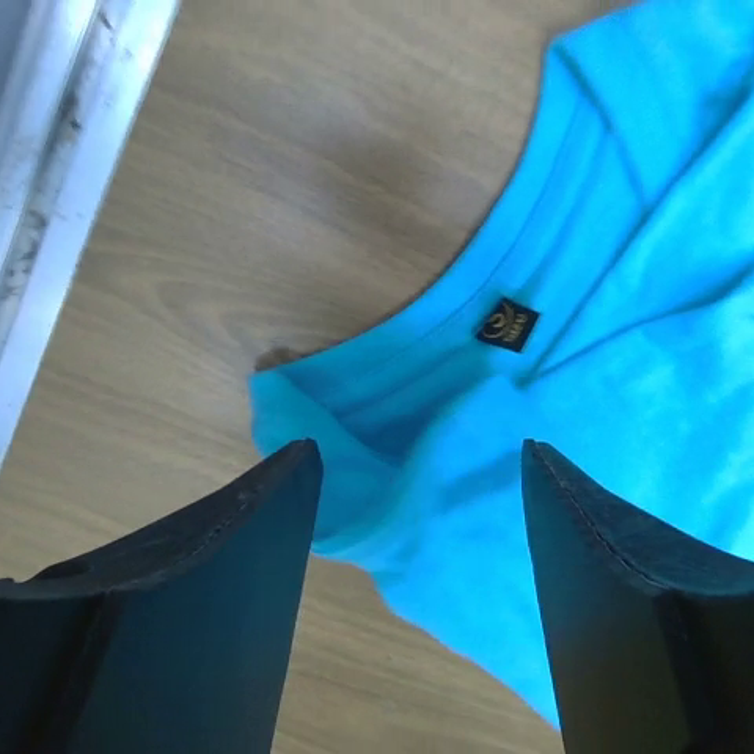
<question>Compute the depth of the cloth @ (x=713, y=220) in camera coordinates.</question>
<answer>Roughly 8.0 in from the viewpoint.</answer>
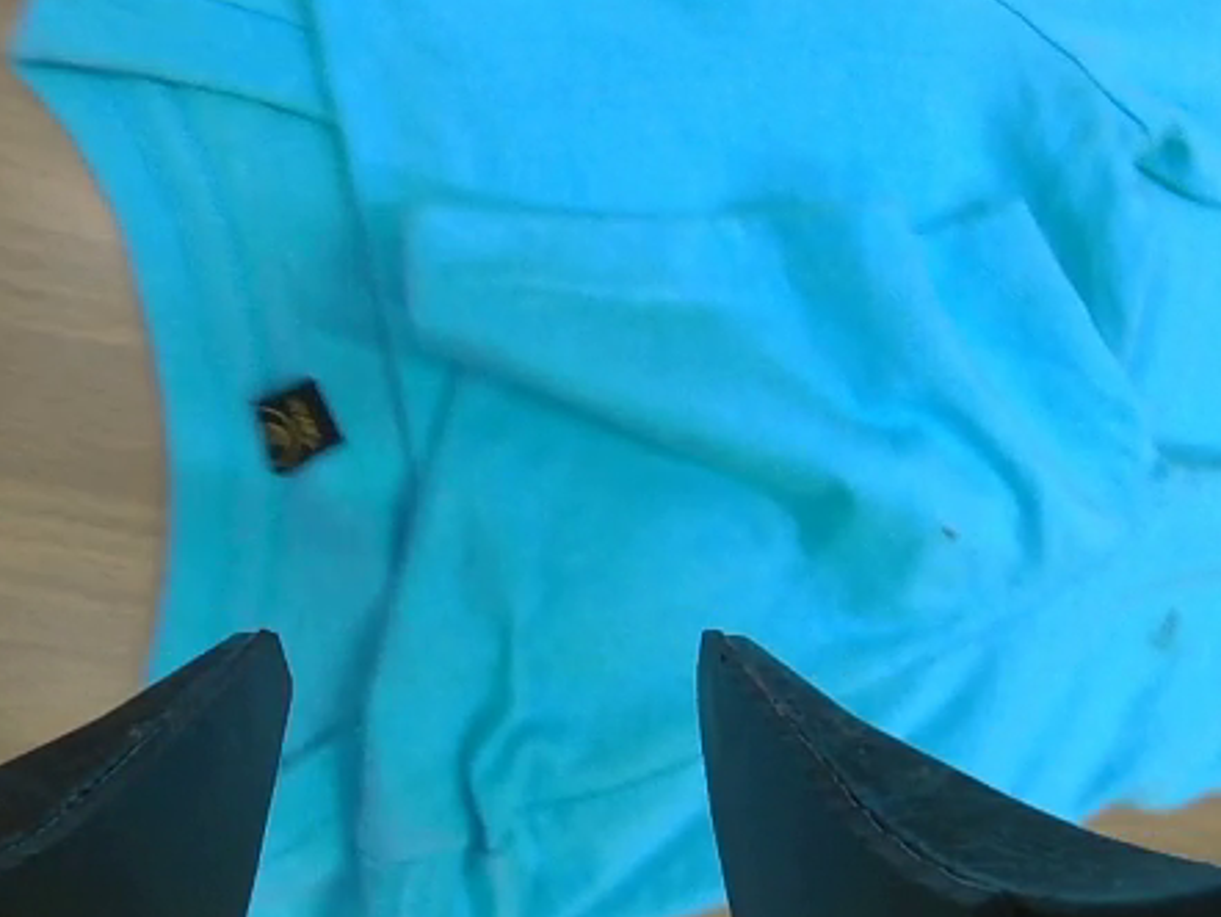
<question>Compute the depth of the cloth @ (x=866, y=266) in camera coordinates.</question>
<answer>Roughly 9.2 in from the viewpoint.</answer>
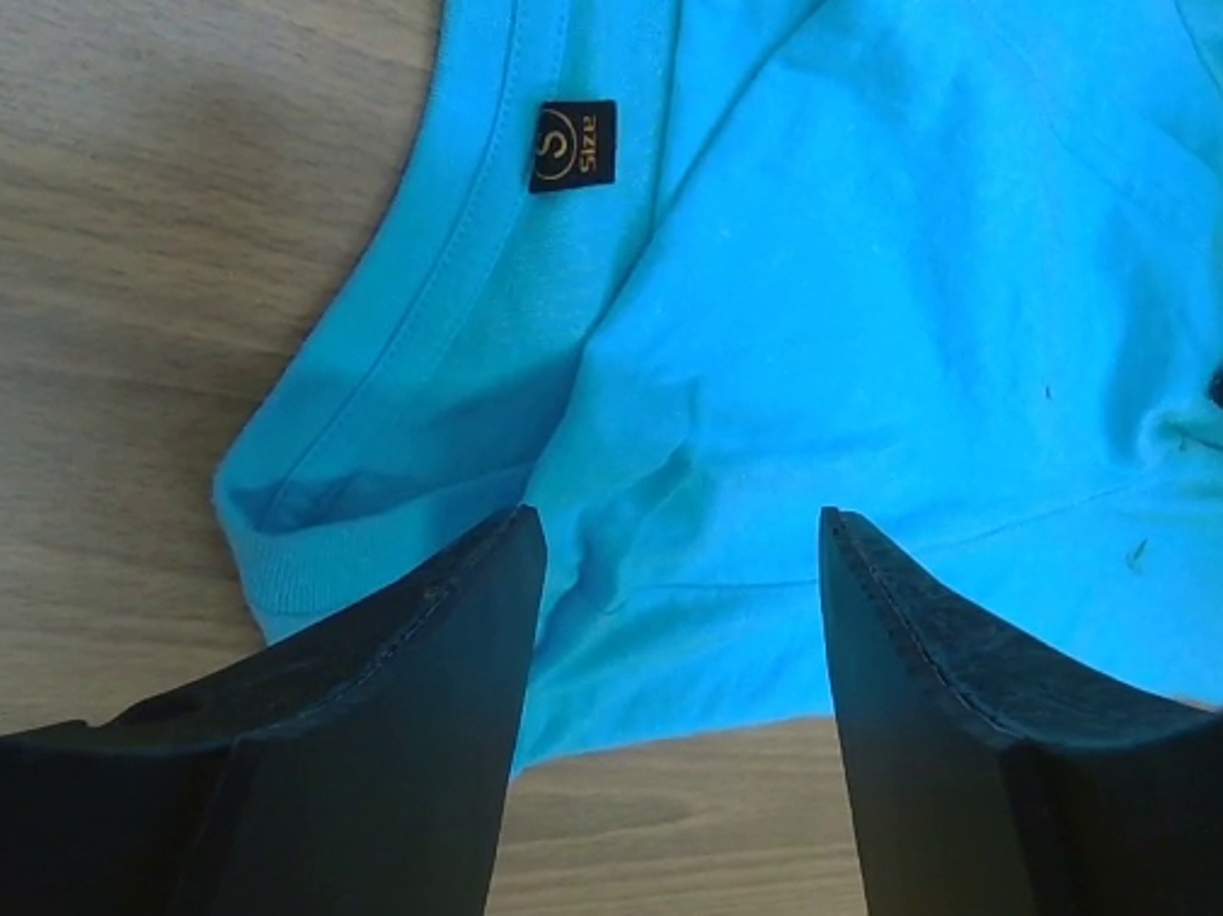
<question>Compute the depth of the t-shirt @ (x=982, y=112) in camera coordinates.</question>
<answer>Roughly 8.2 in from the viewpoint.</answer>
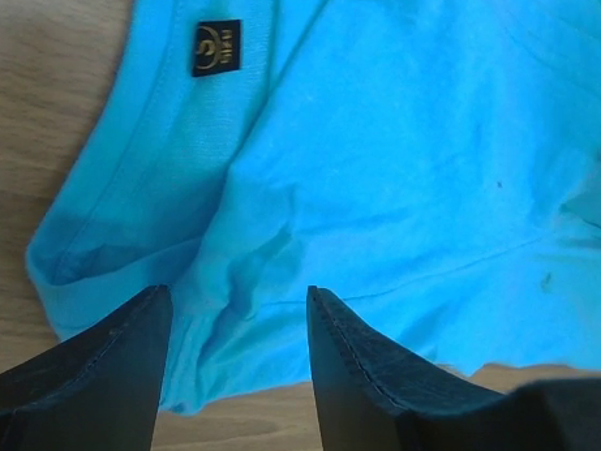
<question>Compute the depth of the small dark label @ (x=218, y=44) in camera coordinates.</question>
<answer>Roughly 6.3 in from the viewpoint.</answer>
